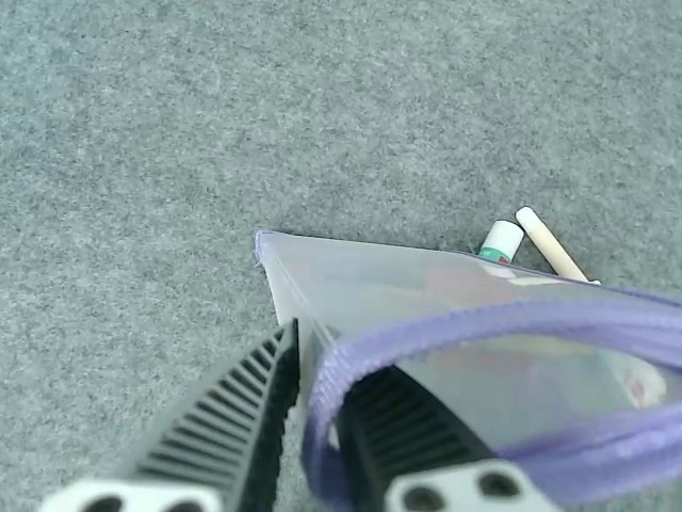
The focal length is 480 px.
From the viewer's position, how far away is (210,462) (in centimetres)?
8.3

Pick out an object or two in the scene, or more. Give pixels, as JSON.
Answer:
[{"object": "pouch", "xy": [448, 321]}]

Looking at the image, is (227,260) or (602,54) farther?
(602,54)

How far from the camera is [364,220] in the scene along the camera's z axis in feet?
1.014

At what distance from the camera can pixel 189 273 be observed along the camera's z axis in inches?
11.41

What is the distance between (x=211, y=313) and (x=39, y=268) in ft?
0.333

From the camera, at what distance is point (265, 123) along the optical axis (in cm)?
31.6

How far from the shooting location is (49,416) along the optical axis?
0.868 ft

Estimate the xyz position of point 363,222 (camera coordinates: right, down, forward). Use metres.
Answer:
(0.016, -0.022, 0.309)

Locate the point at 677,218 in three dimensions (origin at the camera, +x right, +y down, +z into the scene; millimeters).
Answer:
(235, -26, 336)

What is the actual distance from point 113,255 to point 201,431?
0.227 m

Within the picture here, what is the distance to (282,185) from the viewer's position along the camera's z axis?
1.012 ft

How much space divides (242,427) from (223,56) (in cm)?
29.0

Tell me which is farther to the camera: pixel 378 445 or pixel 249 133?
pixel 249 133

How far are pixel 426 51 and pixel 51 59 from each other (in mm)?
249

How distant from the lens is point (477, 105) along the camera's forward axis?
1.106 ft

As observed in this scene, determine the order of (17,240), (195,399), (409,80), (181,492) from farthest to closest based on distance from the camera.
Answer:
(409,80), (17,240), (195,399), (181,492)

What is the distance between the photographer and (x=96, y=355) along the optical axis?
0.899 ft
